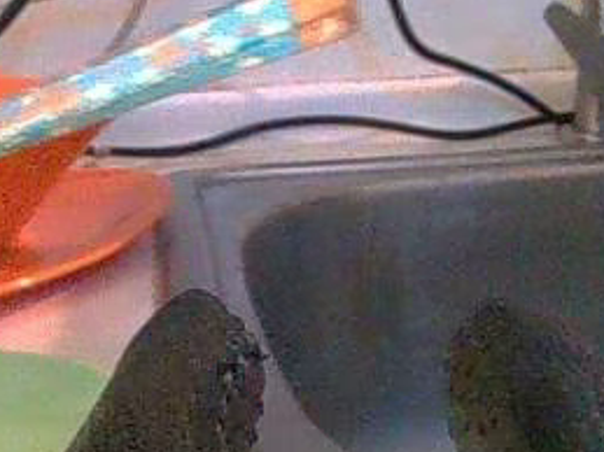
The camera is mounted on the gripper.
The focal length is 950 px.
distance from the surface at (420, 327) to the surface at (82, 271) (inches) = 8.5
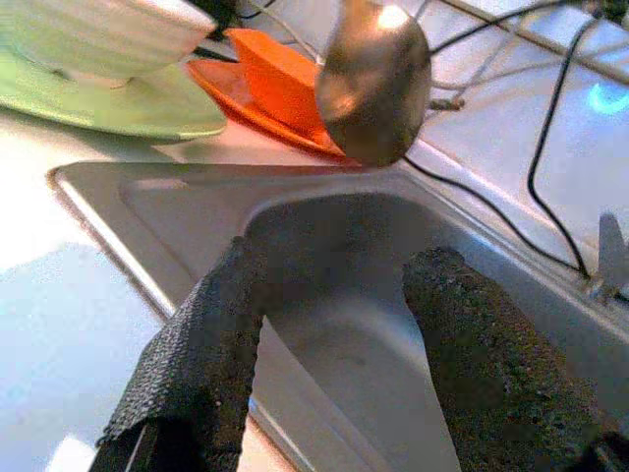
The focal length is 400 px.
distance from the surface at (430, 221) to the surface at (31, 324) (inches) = 15.4
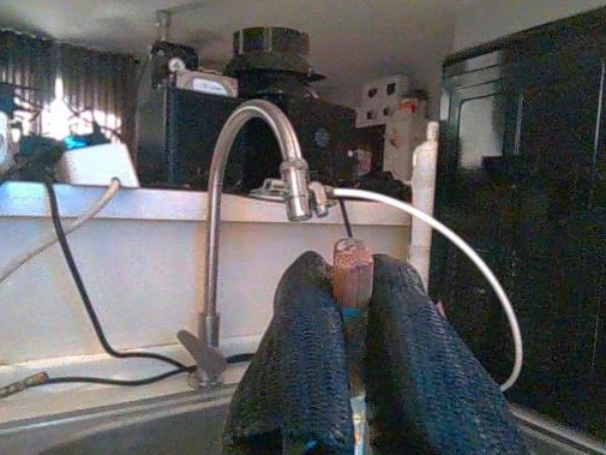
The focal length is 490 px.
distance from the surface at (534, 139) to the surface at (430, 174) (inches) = 6.4
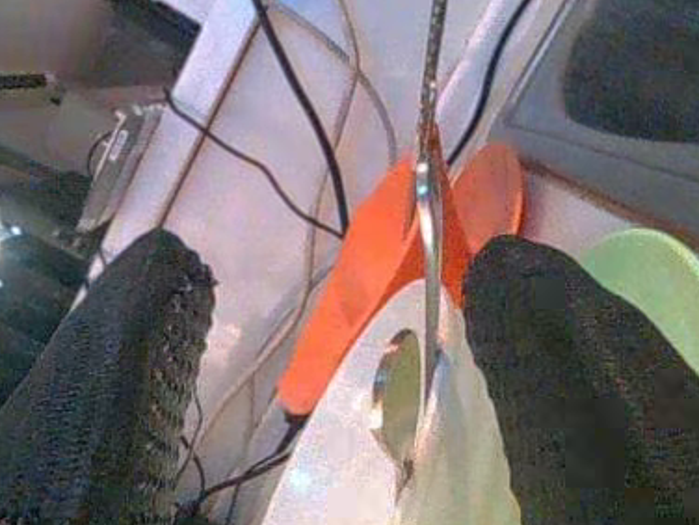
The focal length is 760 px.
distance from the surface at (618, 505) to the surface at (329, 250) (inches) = 22.2
